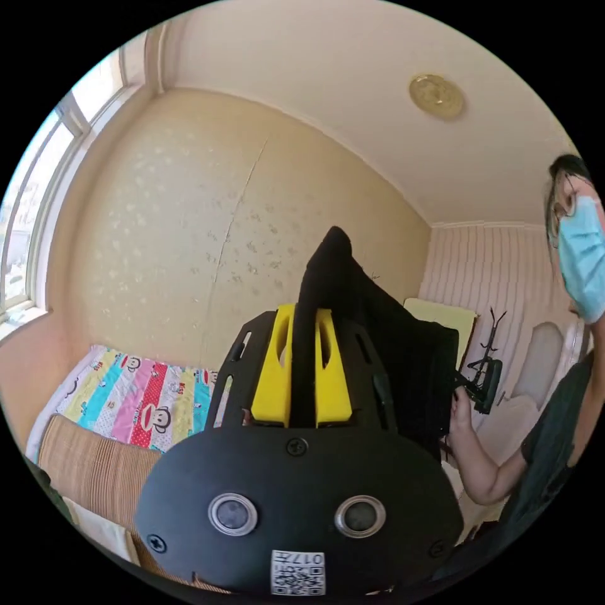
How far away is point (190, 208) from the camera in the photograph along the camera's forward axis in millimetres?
1087

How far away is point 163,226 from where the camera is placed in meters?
1.019

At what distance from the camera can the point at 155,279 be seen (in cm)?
106.2

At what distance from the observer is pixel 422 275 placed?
2.556 meters

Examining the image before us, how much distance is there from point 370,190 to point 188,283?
2231 millimetres

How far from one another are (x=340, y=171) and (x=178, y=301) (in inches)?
81.17

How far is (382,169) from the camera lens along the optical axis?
1.891 metres

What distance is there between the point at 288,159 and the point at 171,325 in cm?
179.6

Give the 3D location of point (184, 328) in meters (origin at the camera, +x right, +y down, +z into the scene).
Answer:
(-0.946, 0.163, 1.220)

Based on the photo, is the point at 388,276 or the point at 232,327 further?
the point at 388,276

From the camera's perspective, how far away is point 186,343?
4.070ft

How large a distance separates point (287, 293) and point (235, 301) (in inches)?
17.92

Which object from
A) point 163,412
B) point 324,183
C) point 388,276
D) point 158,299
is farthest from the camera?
point 388,276

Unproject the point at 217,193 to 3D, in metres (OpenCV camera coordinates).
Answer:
(-0.700, -0.917, 1.152)

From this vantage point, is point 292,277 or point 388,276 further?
point 388,276

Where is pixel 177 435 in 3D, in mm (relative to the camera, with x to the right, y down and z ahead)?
(-674, 677, 649)

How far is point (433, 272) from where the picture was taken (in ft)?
8.022

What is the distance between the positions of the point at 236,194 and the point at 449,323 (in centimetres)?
275.0

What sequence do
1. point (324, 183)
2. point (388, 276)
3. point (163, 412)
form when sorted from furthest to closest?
point (388, 276) > point (324, 183) > point (163, 412)

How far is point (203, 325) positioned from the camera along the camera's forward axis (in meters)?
1.290

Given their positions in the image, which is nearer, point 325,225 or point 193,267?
point 193,267

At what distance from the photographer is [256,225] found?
1349 mm

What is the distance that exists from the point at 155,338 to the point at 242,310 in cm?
76.6
